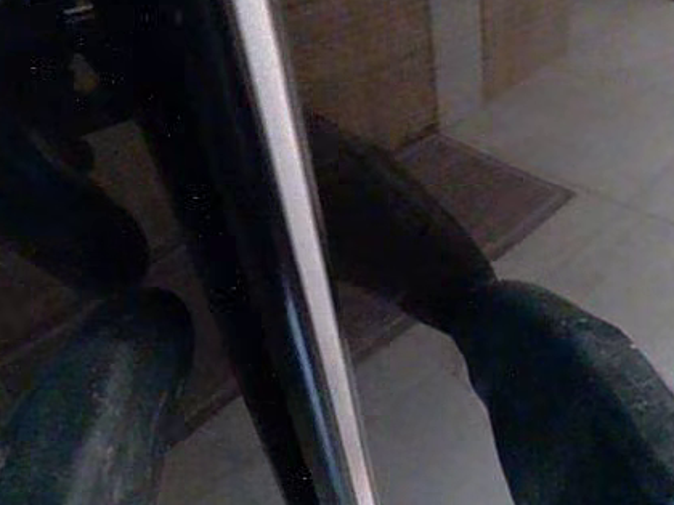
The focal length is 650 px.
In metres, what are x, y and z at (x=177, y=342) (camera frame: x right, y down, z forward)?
(-0.019, 0.011, 0.077)

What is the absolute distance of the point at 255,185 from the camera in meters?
0.072

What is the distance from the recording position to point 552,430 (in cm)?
7.5

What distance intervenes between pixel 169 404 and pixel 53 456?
17mm

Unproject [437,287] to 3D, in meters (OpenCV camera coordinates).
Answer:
(0.012, 0.004, 0.079)

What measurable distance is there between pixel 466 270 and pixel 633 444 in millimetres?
25

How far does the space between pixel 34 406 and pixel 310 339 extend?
0.035 meters

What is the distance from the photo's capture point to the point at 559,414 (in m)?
0.074

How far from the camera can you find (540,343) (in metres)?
0.081

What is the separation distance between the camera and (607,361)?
72 millimetres

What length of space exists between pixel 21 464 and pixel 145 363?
0.023m

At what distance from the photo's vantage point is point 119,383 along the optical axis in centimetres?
7.4

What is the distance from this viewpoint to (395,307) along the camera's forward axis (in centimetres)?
8.5

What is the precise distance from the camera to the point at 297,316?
3.19 inches

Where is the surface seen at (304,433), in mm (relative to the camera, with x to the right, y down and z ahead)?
(-4, 23, 81)

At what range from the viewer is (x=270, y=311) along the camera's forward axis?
0.080 m
